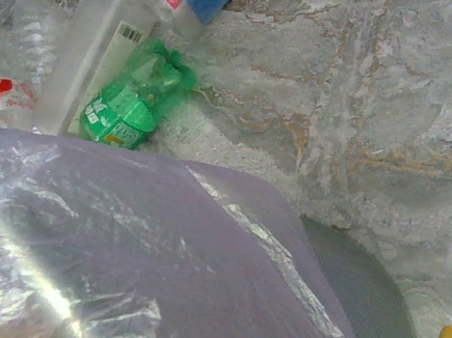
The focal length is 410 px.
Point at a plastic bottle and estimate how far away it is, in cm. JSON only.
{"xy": [38, 21], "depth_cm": 45.5}
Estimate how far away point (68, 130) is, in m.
0.41
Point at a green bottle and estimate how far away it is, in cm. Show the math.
Pixel: (155, 81)
Edge pixels: (113, 81), (159, 119)
Size in pixels = sqrt((159 - 113)^2 + (119 - 81)^2) = 60 px
Actual size: about 5.4 cm
Depth = focal length * actual size / size in pixels = 410 * 5.4 / 60 = 36.9 cm
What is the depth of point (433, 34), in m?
0.30
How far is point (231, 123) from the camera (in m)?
0.38
